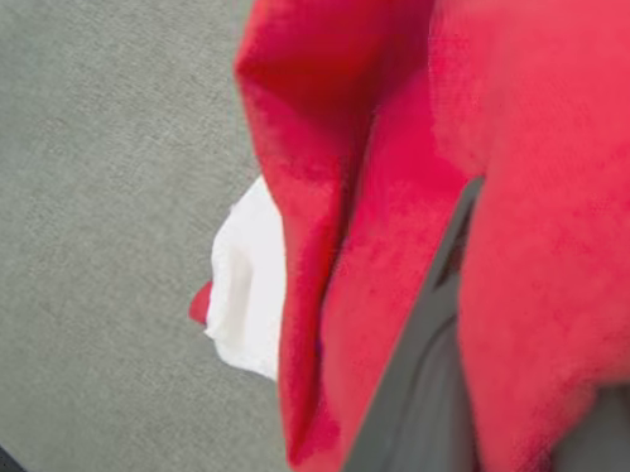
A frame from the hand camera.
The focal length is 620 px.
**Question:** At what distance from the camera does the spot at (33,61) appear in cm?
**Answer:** 34.5

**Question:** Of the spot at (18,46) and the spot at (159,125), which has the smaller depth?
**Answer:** spot at (159,125)

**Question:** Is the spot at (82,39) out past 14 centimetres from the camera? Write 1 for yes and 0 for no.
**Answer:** 1

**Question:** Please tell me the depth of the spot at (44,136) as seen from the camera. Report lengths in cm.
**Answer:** 33.3

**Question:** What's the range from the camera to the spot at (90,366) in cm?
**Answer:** 30.4

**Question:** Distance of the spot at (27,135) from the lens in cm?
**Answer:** 33.8

